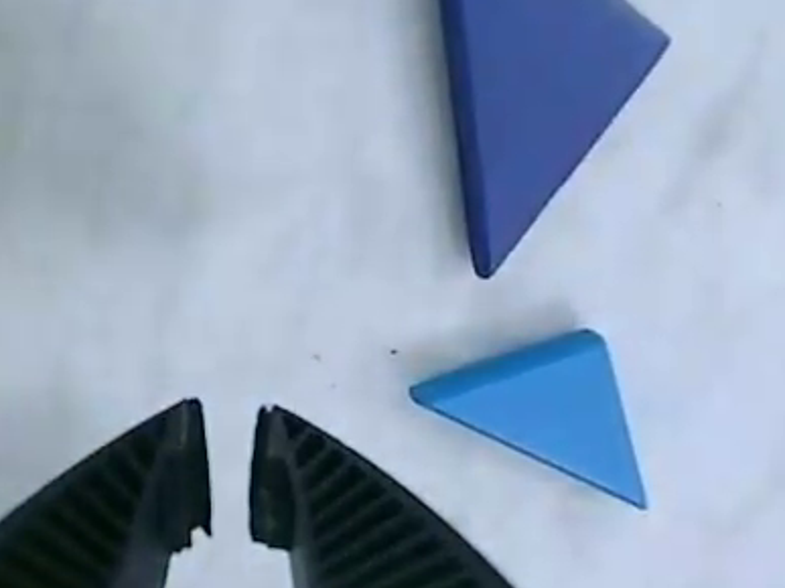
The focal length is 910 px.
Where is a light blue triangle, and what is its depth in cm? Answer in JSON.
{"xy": [542, 408], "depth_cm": 16.0}
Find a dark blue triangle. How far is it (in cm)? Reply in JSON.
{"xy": [532, 55], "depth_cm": 14.7}
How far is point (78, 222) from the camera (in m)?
0.16
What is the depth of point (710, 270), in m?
0.16
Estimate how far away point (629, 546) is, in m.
0.17
